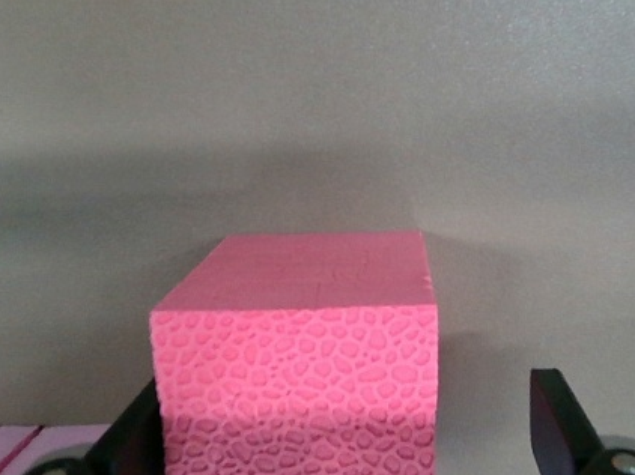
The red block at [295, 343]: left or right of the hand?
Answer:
left
